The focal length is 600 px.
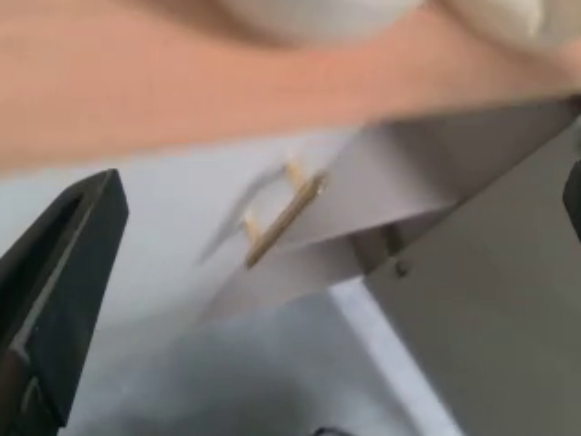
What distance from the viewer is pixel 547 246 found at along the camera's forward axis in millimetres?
754

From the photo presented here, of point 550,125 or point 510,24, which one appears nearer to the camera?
point 510,24

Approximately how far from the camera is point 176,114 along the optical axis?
245mm

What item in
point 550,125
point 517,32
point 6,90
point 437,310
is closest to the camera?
point 6,90

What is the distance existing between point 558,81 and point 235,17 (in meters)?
0.219

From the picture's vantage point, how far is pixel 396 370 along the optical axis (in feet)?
3.773

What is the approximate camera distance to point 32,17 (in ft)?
0.788

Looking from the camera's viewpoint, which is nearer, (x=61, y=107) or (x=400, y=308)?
(x=61, y=107)

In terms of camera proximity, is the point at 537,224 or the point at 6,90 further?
the point at 537,224

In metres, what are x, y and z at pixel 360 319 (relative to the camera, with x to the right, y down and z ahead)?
(0.134, 0.197, 1.162)

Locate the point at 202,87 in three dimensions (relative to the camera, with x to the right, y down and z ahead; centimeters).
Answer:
(-3.8, -5.6, 25.8)

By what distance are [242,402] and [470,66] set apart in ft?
2.590

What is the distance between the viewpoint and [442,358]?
99.0 centimetres

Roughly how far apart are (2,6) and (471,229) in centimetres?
71.9

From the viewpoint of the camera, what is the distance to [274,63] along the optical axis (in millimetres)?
282

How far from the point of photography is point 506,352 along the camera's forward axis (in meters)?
0.877

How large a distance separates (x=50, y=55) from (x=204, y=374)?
2.718 ft

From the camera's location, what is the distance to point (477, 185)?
0.826 meters

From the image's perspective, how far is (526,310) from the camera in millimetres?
819

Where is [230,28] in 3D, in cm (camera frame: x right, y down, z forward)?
(-2.9, -8.9, 28.3)

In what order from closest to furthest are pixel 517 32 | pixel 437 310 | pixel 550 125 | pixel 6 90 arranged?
pixel 6 90
pixel 517 32
pixel 550 125
pixel 437 310

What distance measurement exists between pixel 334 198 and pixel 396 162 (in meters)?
0.129

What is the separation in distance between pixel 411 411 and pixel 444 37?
0.920 metres
